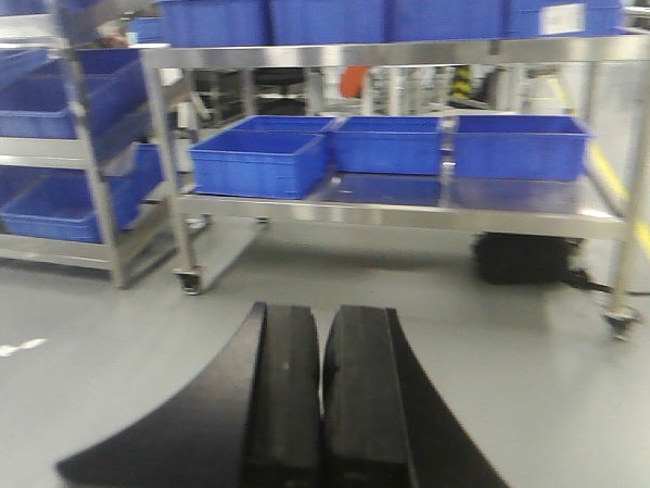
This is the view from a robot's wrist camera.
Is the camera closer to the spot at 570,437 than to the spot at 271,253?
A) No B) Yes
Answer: B
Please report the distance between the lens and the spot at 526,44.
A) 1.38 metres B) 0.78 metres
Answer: A
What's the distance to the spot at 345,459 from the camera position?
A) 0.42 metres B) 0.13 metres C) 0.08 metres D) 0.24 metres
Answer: C
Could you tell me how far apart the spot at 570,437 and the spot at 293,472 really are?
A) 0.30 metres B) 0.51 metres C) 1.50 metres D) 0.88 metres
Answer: C
